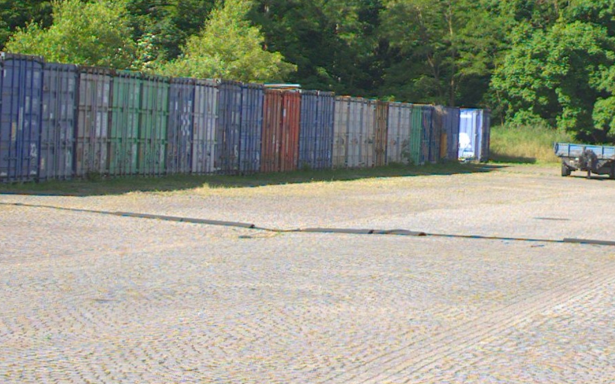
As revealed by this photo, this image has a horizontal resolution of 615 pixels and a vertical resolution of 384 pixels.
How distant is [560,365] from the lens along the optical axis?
16.3m

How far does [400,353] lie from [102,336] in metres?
2.14

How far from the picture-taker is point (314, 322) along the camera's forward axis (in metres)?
19.0

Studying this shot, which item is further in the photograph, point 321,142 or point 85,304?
point 321,142

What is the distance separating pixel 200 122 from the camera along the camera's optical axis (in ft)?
198

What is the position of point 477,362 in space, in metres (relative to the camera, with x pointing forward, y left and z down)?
(16.59, -1.20, 1.19)

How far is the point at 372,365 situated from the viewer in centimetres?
1608

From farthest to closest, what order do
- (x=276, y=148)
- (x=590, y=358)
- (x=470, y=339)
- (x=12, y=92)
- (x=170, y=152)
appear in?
(x=276, y=148) → (x=170, y=152) → (x=12, y=92) → (x=470, y=339) → (x=590, y=358)

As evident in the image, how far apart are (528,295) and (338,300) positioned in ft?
9.39

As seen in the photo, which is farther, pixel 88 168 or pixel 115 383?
pixel 88 168

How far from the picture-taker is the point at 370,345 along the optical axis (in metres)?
17.4

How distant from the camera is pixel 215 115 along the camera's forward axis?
61665 mm

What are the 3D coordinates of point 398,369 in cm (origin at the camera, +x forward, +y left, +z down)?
(1608, -62, 120)

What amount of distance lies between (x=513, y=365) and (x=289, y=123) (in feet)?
175

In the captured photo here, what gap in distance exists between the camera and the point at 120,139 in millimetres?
53892

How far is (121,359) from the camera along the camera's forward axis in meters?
15.4

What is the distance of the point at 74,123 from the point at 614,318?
3067cm

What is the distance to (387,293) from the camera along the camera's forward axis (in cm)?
2267

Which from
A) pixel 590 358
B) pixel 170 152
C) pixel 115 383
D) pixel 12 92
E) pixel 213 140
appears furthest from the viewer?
pixel 213 140

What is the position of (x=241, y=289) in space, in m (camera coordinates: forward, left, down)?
(21.98, 0.61, 0.90)

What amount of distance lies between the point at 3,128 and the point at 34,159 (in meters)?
2.00

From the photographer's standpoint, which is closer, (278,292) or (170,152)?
(278,292)

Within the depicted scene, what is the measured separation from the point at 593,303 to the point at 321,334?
17.5 ft
